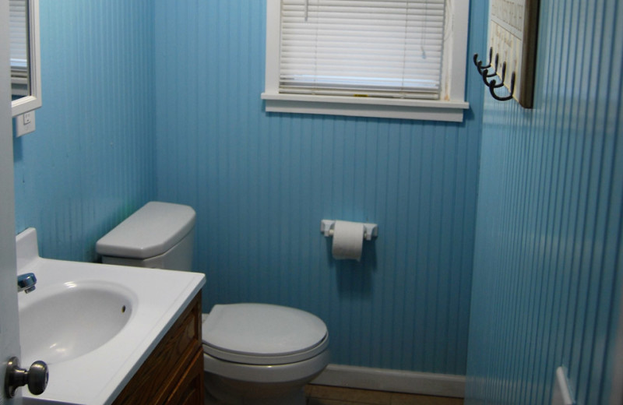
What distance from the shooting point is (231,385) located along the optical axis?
2.48m

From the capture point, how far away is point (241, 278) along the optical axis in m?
3.04

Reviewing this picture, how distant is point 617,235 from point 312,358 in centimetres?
170

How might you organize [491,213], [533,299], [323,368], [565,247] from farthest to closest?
[323,368]
[491,213]
[533,299]
[565,247]

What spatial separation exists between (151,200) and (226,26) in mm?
727

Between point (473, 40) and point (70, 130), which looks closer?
point (70, 130)

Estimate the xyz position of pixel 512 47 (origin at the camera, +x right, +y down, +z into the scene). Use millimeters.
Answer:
(423, -326, 1588)

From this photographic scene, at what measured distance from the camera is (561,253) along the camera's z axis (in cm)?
113

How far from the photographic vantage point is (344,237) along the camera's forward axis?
2.83m

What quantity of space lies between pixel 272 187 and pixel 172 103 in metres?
0.50

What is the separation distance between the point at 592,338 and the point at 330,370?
7.21 feet

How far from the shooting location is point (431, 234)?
2.91 m

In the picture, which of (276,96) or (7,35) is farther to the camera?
(276,96)

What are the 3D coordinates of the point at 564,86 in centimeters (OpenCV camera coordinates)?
(38, -18, 114)

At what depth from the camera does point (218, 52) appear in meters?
2.83

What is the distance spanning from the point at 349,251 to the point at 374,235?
0.46ft

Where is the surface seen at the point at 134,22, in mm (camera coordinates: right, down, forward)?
(-618, -629, 2639)

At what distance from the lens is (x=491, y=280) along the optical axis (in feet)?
6.59

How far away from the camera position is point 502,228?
1812mm

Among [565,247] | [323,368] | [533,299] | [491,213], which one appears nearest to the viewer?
[565,247]

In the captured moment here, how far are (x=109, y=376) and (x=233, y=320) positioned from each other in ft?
3.81

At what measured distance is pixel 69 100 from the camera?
216 centimetres

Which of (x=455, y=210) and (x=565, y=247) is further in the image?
(x=455, y=210)
